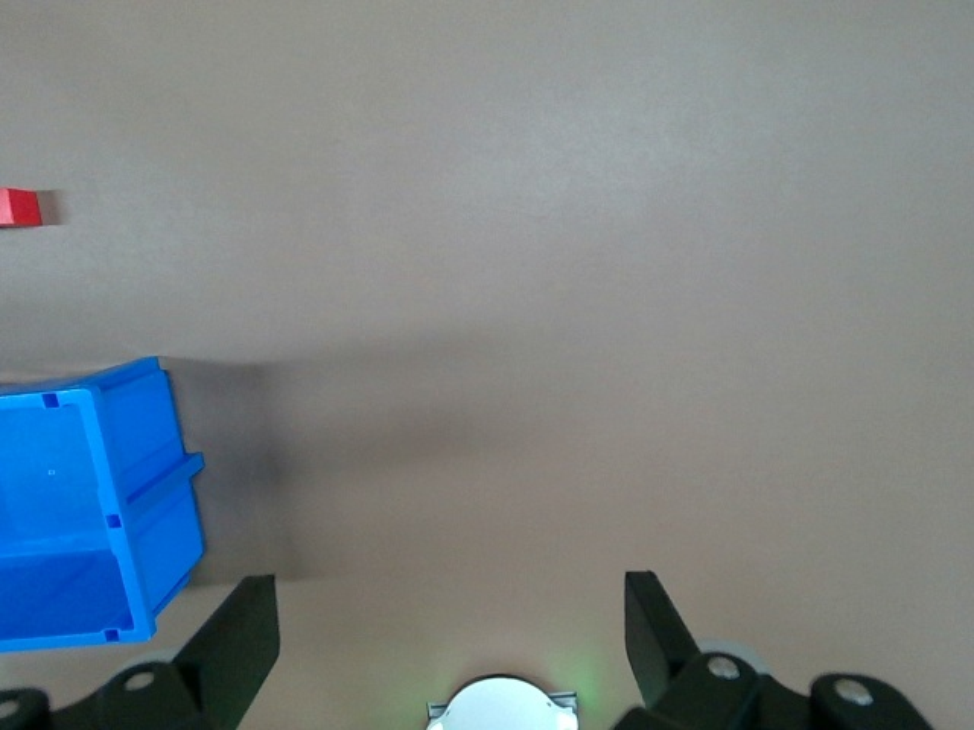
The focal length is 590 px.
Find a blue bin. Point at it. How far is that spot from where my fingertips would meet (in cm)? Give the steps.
Where the fingertips would meet: at (451, 581), depth ≈ 16.4 cm
Blue bin: at (110, 584), depth ≈ 62.0 cm
Ahead = object depth - fingertip depth = 62.0 - 16.4 = 45.6 cm
Right of the fingertips ≈ -39.3 cm
Down from the fingertips ≈ 17.1 cm
Total distance = sqrt(ahead^2 + right^2 + down^2) = sqrt(45.6^2 + (-39.3)^2 + 17.1^2) = 62.6 cm
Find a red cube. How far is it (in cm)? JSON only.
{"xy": [28, 209], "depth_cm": 59.1}
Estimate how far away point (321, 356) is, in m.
0.64
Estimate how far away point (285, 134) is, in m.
0.59
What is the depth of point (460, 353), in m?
0.64
